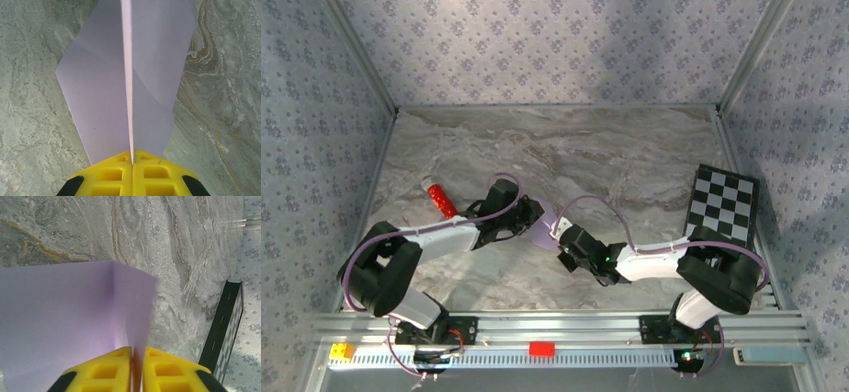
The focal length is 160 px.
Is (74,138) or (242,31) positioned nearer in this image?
(74,138)

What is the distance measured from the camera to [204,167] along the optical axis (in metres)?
0.12

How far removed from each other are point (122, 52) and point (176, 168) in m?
0.10

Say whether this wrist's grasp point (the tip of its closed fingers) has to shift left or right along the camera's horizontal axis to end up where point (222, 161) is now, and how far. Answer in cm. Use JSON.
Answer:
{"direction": "right", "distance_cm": 6.8}

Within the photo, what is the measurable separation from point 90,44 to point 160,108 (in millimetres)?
80

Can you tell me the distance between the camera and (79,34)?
0.14 meters

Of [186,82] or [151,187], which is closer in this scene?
[151,187]

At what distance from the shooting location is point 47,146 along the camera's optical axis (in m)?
0.11

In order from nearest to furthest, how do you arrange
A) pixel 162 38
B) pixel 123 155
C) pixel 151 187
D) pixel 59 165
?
pixel 151 187, pixel 123 155, pixel 59 165, pixel 162 38

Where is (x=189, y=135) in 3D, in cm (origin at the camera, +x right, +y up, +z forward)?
(4.6, -2.9, 12.4)

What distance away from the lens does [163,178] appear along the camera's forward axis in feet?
0.20

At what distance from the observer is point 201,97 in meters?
0.14

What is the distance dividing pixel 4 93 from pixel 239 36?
22.0 centimetres

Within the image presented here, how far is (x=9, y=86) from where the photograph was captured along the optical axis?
117 millimetres

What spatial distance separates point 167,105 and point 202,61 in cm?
5.8

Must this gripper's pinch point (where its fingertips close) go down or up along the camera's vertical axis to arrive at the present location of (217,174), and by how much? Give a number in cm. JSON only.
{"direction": "down", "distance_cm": 2.1}

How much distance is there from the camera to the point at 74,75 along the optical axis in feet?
0.41

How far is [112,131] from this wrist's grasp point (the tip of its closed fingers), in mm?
30

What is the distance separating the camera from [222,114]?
0.436ft

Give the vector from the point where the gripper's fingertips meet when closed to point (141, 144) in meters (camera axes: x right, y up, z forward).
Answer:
(0.006, 0.002, 0.019)

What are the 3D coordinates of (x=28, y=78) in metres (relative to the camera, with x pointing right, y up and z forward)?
(-0.078, 0.015, 0.121)

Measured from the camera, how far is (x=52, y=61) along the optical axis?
128mm

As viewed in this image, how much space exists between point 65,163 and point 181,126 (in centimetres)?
8.8

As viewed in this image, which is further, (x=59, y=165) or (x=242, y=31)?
(x=242, y=31)

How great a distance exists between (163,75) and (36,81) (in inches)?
4.02

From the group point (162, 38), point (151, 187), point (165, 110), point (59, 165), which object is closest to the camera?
point (151, 187)

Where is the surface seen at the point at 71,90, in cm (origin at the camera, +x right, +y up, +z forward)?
(-4.6, 0.6, 12.3)
